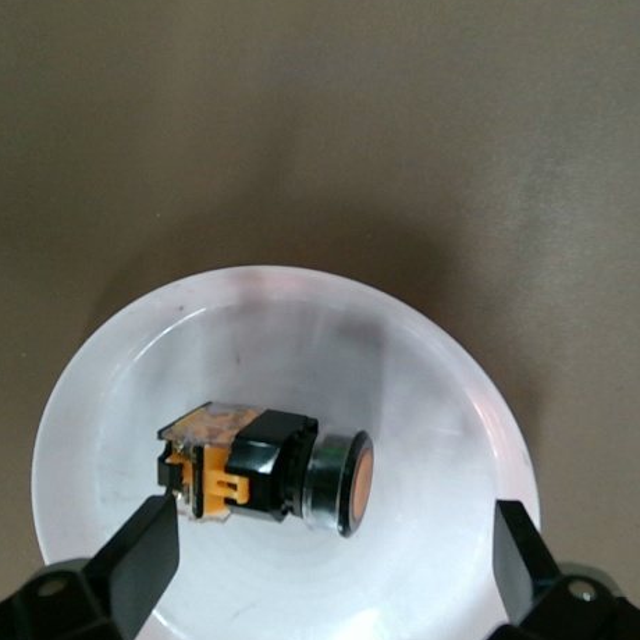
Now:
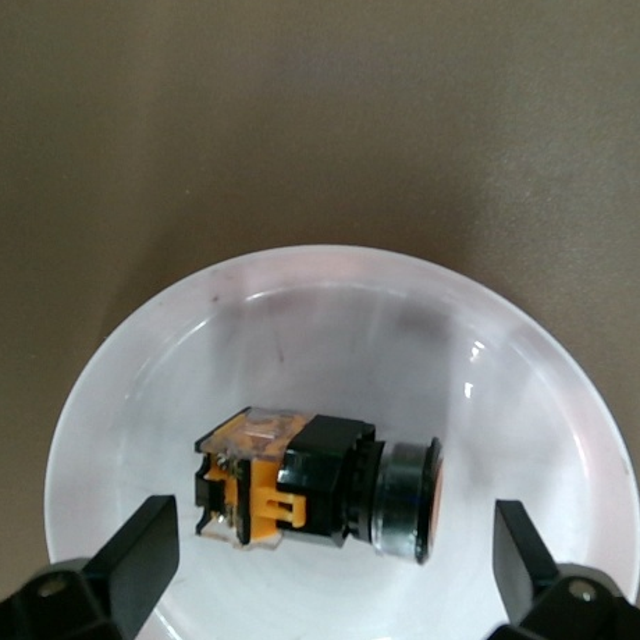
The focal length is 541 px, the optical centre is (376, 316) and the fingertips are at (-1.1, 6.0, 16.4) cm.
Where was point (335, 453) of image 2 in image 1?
[275, 441]
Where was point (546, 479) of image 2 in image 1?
[462, 468]
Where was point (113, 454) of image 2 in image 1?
[92, 441]
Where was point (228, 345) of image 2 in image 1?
[193, 348]
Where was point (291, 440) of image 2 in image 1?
[240, 430]
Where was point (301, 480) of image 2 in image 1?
[245, 464]
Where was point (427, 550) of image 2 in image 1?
[349, 525]
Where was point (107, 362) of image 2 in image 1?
[87, 361]
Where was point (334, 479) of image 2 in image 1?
[272, 463]
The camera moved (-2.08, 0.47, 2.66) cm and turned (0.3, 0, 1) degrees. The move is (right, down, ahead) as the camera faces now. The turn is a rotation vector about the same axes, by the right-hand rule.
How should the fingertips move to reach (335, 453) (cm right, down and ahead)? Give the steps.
Same point in image 1: (275, 441)
Lens distortion: small
With the camera's turn undone = (275, 441) rotated by (-0.3, 0, -1) degrees = (277, 446)
Parallax in x = 277 - 335 = -58 px
Pixels from centre = 277 - 376 = -99 px
Depth = (focal length * move right - pixels from centre * move ahead) / parallax = (541 * (-2.08) - (-99) * 2.66) / (-58) = (-1125.28 - (-263.34)) / (-58) = -861.94 / (-58) = 14.9 cm
Right of the camera = (x - centre x) * depth / focal length = (335 - 376) * 14.9 / 541 = -1.1 cm
Down from the camera = (y - centre y) * depth / focal length = (453 - 316) * 14.9 / 541 = 3.8 cm
From the fingertips = (right, down, depth) - fingertips = (-1.1, 3.8, 14.9) - (-1.1, 6.0, 16.4) = (0.0, -2.2, -1.5) cm
Between the fingers? no
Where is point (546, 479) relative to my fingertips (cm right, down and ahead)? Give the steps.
Same point in image 1: (462, 468)
Lens distortion: small
With the camera's turn undone = (462, 468) rotated by (-0.3, 0, -1) degrees = (465, 470)
Parallax in x = 465 - 546 = -81 px
Pixels from centre = 465 - 376 = 89 px
Depth = (focal length * move right - pixels from centre * move ahead) / parallax = (541 * (-2.08) - 89 * 2.66) / (-81) = (-1125.28 - 236.74) / (-81) = -1362.02 / (-81) = 16.8 cm
Right of the camera = (x - centre x) * depth / focal length = (546 - 376) * 16.8 / 541 = 5.3 cm
Down from the camera = (y - centre y) * depth / focal length = (479 - 316) * 16.8 / 541 = 5.1 cm
From the fingertips = (right, down, depth) - fingertips = (5.3, 5.1, 16.8) - (-1.1, 6.0, 16.4) = (6.4, -0.9, 0.4) cm
Between the fingers? no
